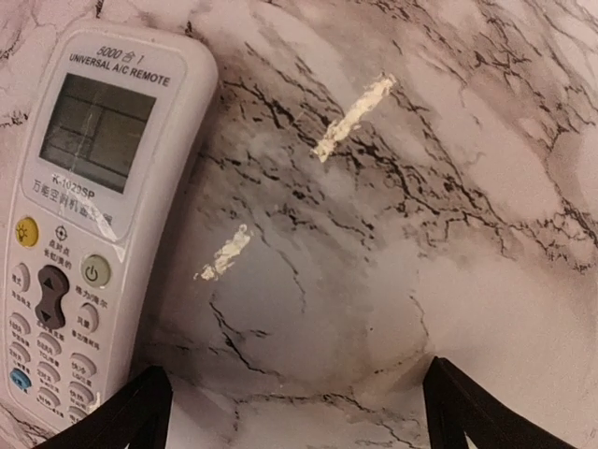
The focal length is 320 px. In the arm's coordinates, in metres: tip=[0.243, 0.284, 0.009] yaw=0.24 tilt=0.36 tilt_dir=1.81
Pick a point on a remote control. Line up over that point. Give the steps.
Remote control: pixel (127, 93)
Spot straight below the gripper: (298, 381)
Gap right in the picture: about -0.038 m
Gap up in the picture: about 0.083 m
Picture right, in the arm's axes = (cos(yaw), sin(yaw)) = (cos(0.24), sin(0.24)) = (0.971, 0.238)
Picture up, in the arm's axes = (-sin(yaw), cos(yaw)) = (-0.238, 0.971)
Move = gap right * picture right + gap up * picture up = -0.038 * (0.971, 0.238) + 0.083 * (-0.238, 0.971) = (-0.057, 0.072) m
Target = tip + move = (0.243, 0.284) + (-0.057, 0.072) = (0.186, 0.356) m
Length of the move = sqrt((-0.057)^2 + 0.072^2) = 0.092 m
Lined up to begin with (within 0.02 m)? 0.092 >= 0.02, so no
